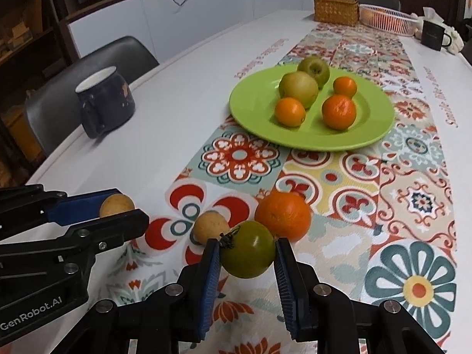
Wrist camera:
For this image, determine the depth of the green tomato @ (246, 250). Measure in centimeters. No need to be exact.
roughly 10 centimeters
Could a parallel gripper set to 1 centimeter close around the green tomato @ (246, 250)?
no
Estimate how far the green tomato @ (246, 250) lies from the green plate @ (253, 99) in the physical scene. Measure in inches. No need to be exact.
roughly 10 inches
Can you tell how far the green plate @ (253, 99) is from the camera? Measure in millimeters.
roughly 311 millimeters
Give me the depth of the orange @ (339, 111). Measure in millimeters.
roughly 238 millimeters
